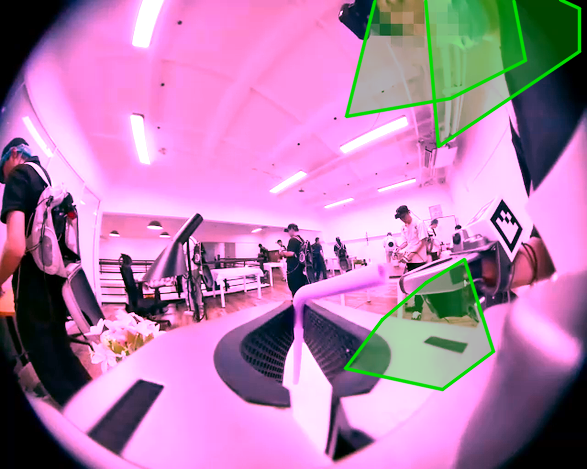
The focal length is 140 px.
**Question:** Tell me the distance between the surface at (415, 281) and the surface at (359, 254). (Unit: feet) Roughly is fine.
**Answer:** roughly 19 ft

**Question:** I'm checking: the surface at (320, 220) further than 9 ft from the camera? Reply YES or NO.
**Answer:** YES

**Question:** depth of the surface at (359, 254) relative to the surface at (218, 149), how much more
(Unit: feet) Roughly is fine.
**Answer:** roughly 8 ft

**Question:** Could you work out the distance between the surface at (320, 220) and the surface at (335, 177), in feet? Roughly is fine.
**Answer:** roughly 8 ft

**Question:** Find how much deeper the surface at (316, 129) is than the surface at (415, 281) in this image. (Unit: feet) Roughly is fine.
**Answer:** roughly 8 ft

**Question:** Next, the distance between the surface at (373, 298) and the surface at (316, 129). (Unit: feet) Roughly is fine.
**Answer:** roughly 13 ft

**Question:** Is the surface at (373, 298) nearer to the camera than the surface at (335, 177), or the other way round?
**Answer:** the surface at (373, 298)

